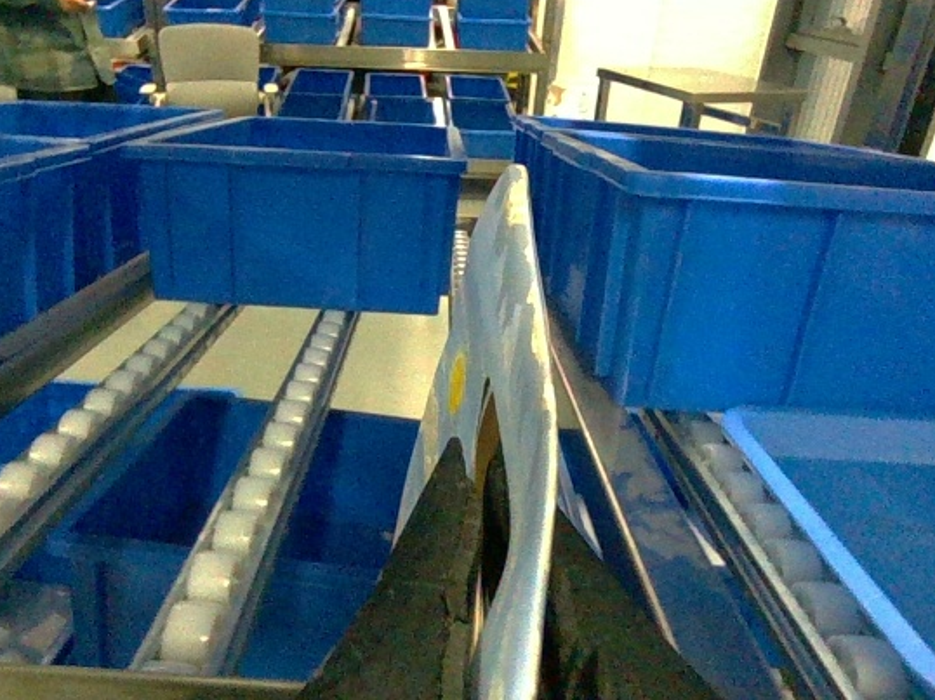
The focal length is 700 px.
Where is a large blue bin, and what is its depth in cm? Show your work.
Location: (275, 212)
Opposite edges: (143, 204), (452, 220)
Apparent size = √((452 - 143)² + (220 - 204)²) = 309 px
Physical size ≈ 31.9 cm
Depth = focal length × physical size / apparent size = 700 × 31.9 / 309 = 72.3 cm
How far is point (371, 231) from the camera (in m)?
0.722
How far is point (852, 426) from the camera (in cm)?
50.3
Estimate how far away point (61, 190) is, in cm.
64.5
